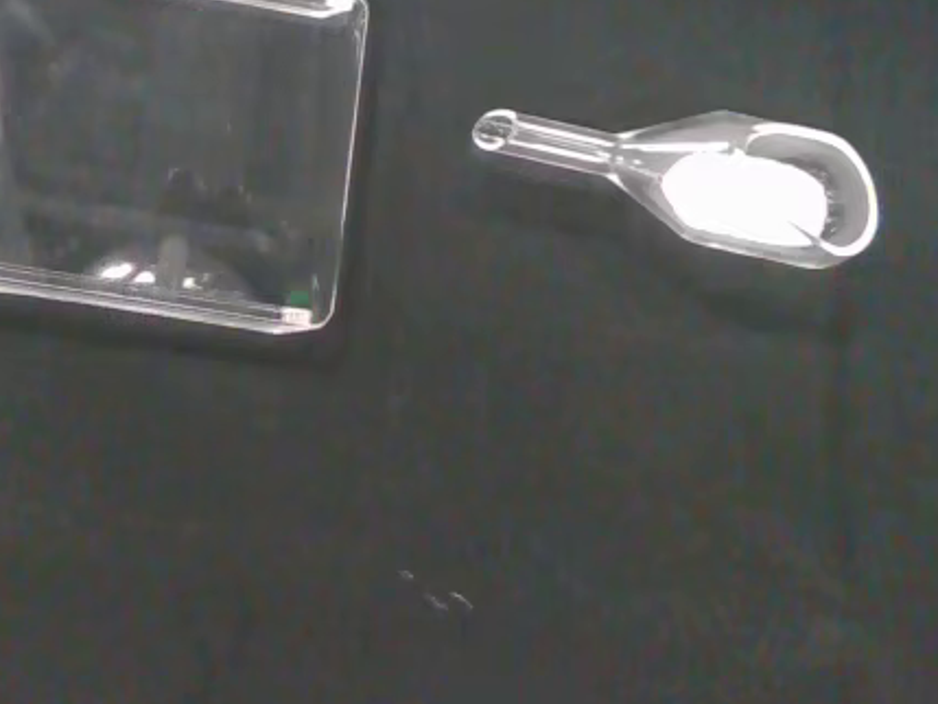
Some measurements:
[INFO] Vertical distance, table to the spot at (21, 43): 0.0 cm
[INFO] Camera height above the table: 32.0 cm
